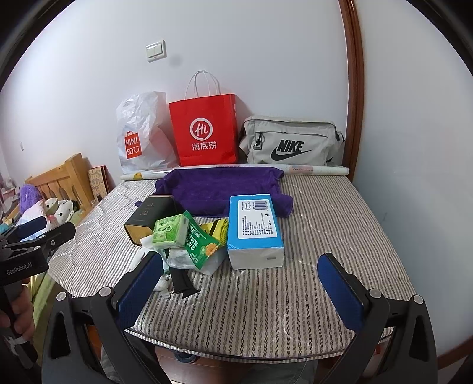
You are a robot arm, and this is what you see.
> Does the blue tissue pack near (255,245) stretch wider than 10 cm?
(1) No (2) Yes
1
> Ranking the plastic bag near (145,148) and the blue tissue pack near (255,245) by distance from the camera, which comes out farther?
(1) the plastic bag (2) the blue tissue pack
1
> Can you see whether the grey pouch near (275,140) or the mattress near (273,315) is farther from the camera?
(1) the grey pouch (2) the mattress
1
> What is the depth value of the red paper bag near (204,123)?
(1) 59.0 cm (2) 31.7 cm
1
